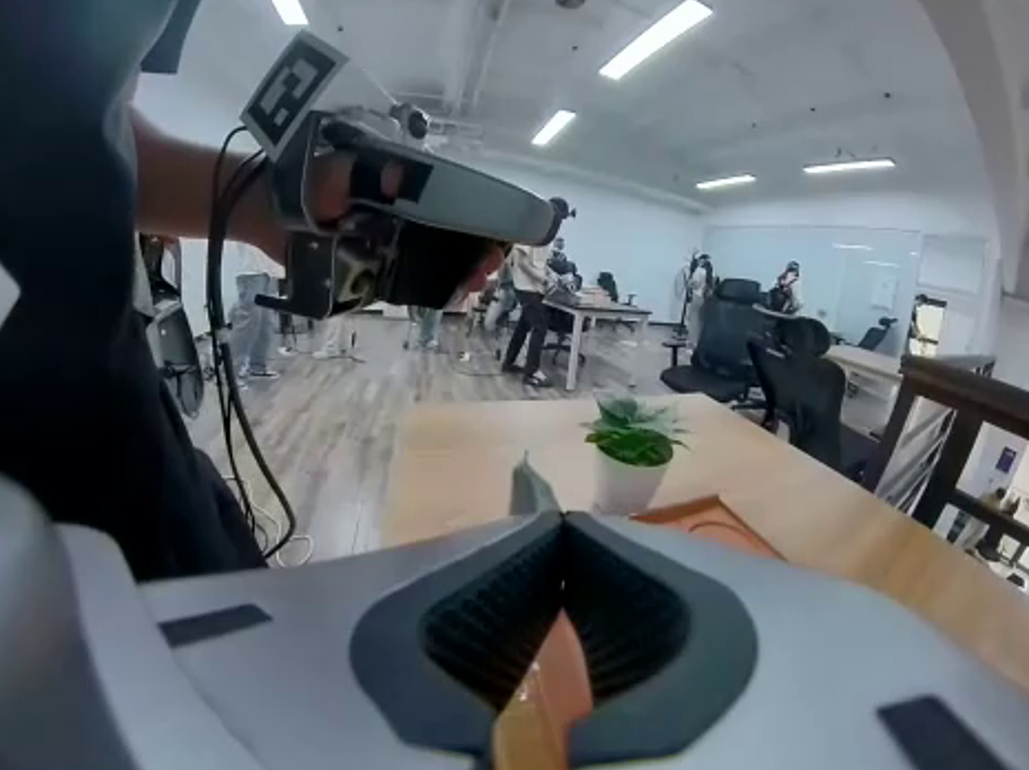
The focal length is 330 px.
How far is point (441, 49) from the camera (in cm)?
299.3
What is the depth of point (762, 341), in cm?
128.7
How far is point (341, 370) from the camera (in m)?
2.743
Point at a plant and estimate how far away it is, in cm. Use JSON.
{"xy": [638, 434], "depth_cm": 40.9}
